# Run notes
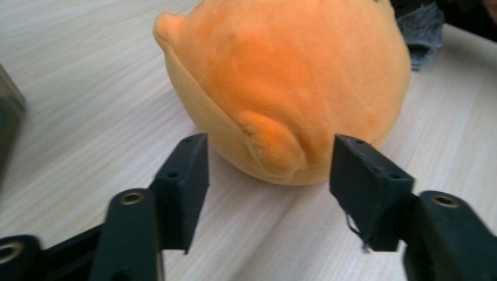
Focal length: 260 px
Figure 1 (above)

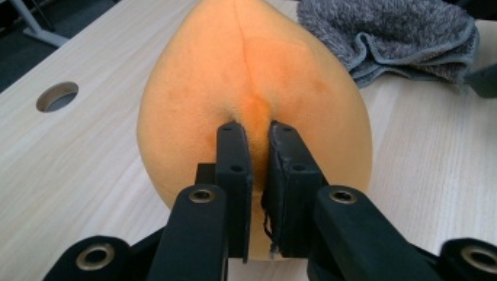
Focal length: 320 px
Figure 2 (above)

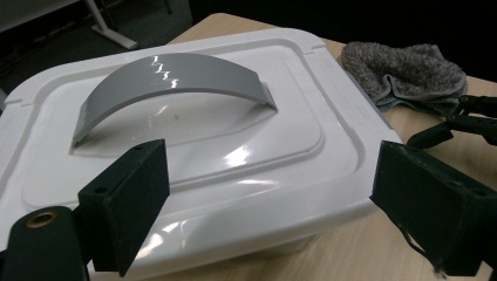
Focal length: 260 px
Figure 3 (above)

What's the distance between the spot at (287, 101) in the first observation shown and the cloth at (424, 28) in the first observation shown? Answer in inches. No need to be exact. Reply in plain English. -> About 10 inches apart.
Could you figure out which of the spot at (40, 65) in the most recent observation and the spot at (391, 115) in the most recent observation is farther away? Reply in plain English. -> The spot at (40, 65) in the most recent observation is further.
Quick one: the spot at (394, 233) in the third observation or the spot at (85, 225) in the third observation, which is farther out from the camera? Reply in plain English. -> It's the spot at (394, 233) in the third observation.
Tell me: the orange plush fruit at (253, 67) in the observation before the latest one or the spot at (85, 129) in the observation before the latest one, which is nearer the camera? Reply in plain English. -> That's the orange plush fruit at (253, 67) in the observation before the latest one.
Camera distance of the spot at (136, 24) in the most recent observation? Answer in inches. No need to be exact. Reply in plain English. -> The depth is 75 inches.
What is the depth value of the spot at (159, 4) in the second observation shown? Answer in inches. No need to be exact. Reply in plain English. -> Somewhere near 17 inches.
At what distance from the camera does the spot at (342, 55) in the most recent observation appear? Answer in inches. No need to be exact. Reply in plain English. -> The depth is 14 inches.
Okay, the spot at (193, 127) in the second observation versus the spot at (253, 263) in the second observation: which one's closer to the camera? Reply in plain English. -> The spot at (193, 127) in the second observation is in front.
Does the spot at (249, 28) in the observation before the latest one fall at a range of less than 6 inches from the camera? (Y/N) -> Y
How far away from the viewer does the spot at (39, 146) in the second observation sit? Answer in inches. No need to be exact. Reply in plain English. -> About 11 inches from the camera.
